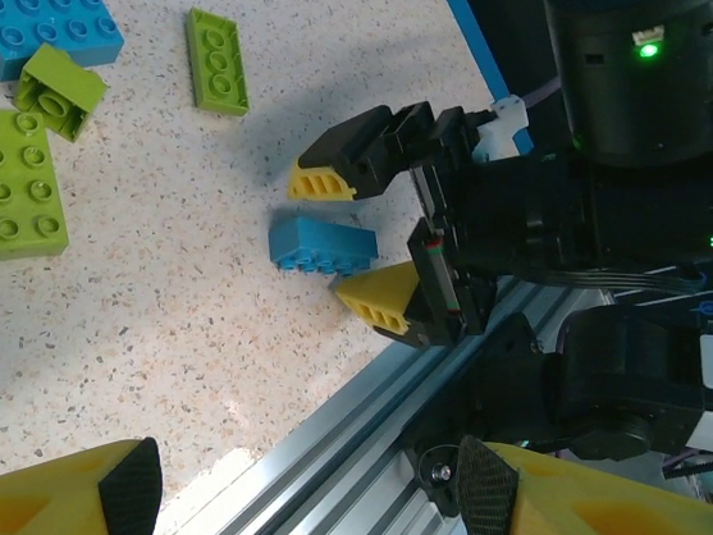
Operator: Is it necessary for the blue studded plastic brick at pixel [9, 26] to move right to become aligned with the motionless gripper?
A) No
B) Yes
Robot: B
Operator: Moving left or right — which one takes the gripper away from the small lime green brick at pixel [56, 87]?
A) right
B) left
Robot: A
